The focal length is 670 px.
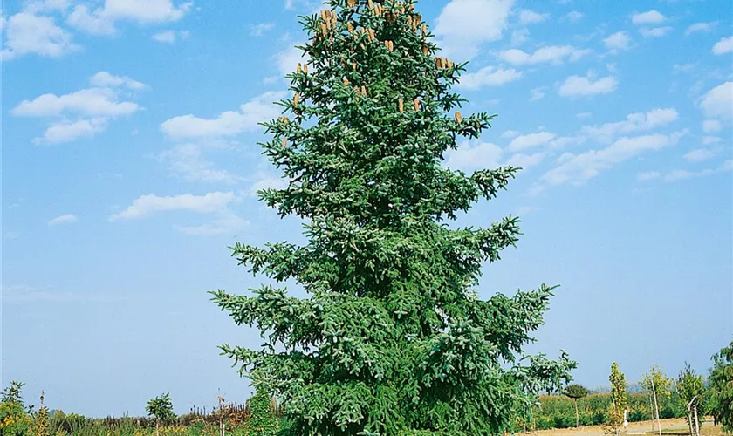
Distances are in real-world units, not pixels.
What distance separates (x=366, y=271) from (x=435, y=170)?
1.88m

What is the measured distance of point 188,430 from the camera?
26.4 meters

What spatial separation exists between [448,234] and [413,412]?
264cm

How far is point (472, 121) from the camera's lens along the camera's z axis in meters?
10.4

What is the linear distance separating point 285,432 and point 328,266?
2.58m

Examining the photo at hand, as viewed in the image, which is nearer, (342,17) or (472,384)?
(472,384)

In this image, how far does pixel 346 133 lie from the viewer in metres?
10.0

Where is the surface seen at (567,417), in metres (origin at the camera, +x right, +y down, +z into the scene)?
(12.61, 12.50, 42.03)

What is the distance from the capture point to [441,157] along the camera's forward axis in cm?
1064

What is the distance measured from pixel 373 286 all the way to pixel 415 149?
2.12 metres

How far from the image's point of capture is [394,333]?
9.36 m

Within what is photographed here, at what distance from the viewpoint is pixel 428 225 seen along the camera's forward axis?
33.0ft

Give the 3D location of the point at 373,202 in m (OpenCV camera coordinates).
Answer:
(0.10, -0.23, 10.18)

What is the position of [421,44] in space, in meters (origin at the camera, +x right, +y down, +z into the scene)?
(0.89, -2.80, 10.80)

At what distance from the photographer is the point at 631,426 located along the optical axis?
40.8 meters

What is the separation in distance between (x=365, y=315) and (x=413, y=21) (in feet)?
15.9

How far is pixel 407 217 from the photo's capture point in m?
9.70

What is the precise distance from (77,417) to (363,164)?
19238mm

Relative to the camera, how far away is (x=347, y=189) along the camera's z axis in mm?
9914

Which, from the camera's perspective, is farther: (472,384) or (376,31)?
(376,31)
